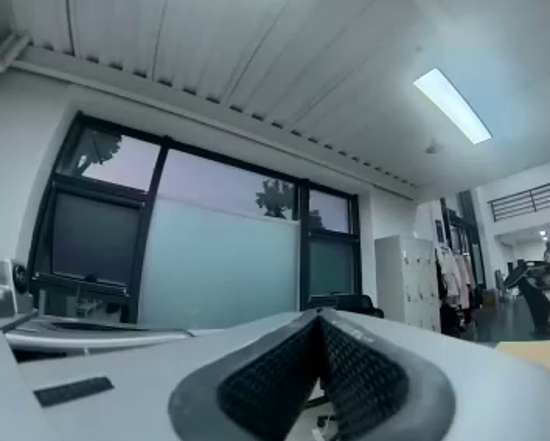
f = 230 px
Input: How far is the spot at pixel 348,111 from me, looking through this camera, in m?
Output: 1.950 metres
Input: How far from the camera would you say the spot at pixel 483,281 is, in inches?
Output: 196.7 inches
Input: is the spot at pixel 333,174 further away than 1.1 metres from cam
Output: Yes
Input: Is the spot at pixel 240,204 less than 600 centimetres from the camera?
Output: Yes
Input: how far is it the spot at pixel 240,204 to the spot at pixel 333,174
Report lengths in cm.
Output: 114.5 centimetres
